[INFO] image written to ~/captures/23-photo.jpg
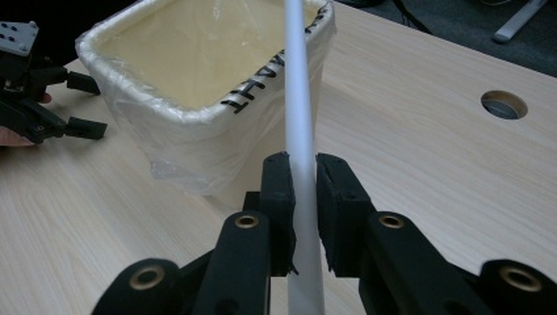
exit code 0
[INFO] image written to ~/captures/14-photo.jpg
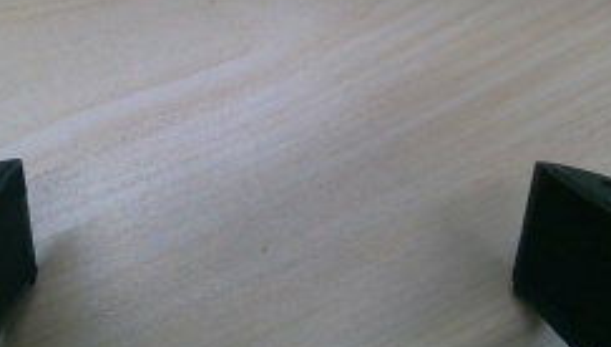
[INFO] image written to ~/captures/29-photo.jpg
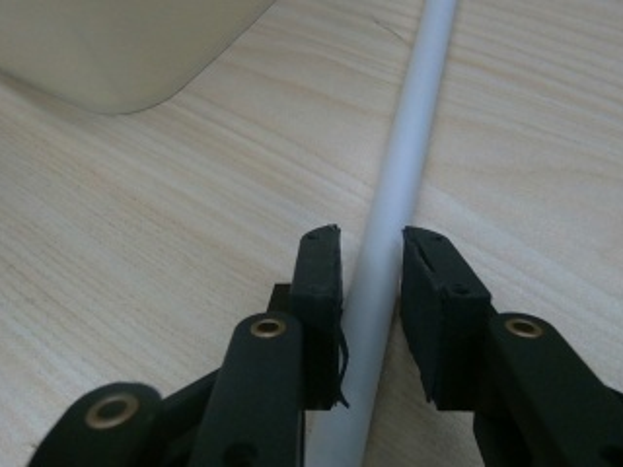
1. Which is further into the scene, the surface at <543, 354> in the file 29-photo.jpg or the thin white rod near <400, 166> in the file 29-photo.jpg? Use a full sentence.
Comparing how far the surface at <543, 354> in the file 29-photo.jpg and the thin white rod near <400, 166> in the file 29-photo.jpg are from the camera, the farther is the thin white rod near <400, 166> in the file 29-photo.jpg.
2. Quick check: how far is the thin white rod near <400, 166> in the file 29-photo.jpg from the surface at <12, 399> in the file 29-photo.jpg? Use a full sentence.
The distance separating the thin white rod near <400, 166> in the file 29-photo.jpg and the surface at <12, 399> in the file 29-photo.jpg is roughly 12.0 centimetres.
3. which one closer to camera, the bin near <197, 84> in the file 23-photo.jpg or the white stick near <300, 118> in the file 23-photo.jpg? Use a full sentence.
Weighing the bin near <197, 84> in the file 23-photo.jpg against the white stick near <300, 118> in the file 23-photo.jpg for camera distance, the nearer is the white stick.
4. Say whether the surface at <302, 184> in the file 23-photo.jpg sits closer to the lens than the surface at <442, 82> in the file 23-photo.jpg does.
Yes
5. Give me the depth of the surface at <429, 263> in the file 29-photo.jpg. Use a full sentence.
The distance between the lens and the surface at <429, 263> in the file 29-photo.jpg is 7.8 centimetres.
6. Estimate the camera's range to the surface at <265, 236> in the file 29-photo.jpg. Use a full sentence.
The distance from the camera to the surface at <265, 236> in the file 29-photo.jpg is 12.5 centimetres.
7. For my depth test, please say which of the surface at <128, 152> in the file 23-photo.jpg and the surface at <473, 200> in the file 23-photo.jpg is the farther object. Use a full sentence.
When the surface at <128, 152> in the file 23-photo.jpg and the surface at <473, 200> in the file 23-photo.jpg are compared by camera distance, the farther is the surface at <128, 152> in the file 23-photo.jpg.
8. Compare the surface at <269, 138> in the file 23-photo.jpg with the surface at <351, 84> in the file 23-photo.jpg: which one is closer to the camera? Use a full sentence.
Weighing the surface at <269, 138> in the file 23-photo.jpg against the surface at <351, 84> in the file 23-photo.jpg for camera distance, the nearer is the surface at <269, 138> in the file 23-photo.jpg.
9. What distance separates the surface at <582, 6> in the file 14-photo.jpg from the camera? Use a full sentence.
Measured from the camera, the surface at <582, 6> in the file 14-photo.jpg is 15.2 centimetres away.
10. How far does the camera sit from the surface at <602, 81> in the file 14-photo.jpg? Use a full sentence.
From the lens, the surface at <602, 81> in the file 14-photo.jpg is about 14.1 centimetres away.
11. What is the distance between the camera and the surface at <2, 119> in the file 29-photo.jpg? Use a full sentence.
The range from the camera to the surface at <2, 119> in the file 29-photo.jpg is 16.0 centimetres.
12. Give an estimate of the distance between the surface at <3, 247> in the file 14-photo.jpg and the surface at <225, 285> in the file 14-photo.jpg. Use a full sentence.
The distance separating the surface at <3, 247> in the file 14-photo.jpg and the surface at <225, 285> in the file 14-photo.jpg is roughly 4.3 centimetres.
